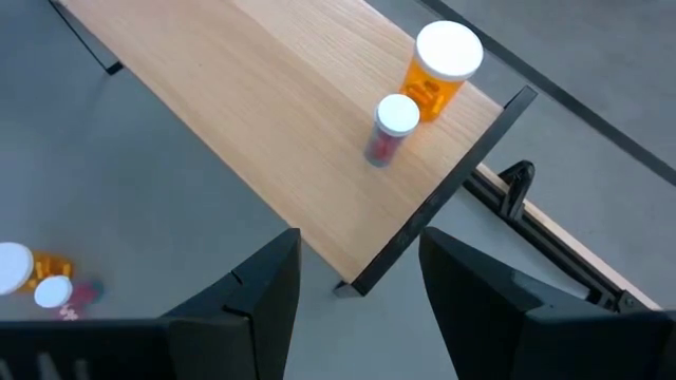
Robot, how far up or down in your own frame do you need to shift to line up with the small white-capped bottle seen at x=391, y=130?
up: 1.6 cm
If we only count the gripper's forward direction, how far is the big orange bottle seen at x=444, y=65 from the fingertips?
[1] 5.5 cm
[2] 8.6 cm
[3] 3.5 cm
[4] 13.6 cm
[4]
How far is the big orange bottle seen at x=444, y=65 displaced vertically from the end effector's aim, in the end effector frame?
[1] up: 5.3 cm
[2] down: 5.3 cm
[1]
